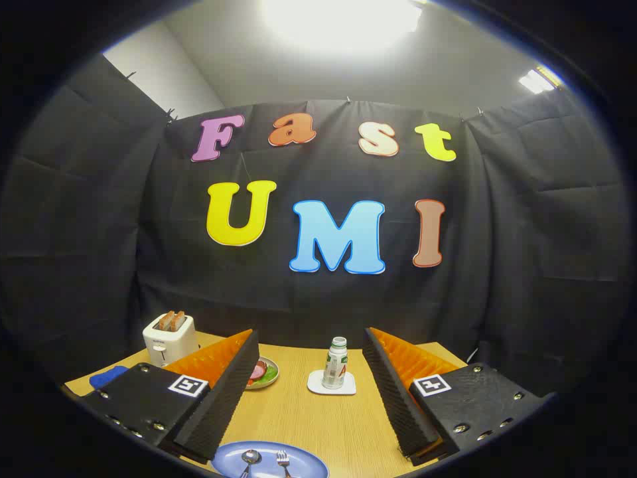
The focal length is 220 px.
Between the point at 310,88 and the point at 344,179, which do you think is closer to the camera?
the point at 344,179

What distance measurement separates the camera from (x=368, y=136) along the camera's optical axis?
29.97 inches

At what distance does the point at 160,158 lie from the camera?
834 millimetres

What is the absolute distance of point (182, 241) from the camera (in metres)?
0.812

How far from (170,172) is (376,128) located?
0.956 meters

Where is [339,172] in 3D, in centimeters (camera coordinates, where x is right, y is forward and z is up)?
(7.7, 76.7, 28.3)

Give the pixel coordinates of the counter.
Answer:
(310, 418)

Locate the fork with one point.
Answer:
(283, 459)

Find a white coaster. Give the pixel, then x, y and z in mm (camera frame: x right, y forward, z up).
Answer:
(316, 382), at (-3, 506, -482)

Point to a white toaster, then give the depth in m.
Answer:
(171,338), 0.424 m

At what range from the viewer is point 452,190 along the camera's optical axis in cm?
73.2

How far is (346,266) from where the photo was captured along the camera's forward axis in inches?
29.86

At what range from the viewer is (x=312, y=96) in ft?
4.346

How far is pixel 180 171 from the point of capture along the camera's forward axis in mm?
822

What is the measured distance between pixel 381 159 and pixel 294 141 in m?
0.349

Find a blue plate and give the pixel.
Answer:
[231, 461]

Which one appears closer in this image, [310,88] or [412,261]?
[412,261]

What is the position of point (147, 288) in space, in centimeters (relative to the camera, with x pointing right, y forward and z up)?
(-86.7, 82.5, -27.6)

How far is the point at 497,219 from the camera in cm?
64.6

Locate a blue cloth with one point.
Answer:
[107, 376]

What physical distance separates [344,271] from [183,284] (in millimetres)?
697

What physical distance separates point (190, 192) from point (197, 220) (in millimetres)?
150
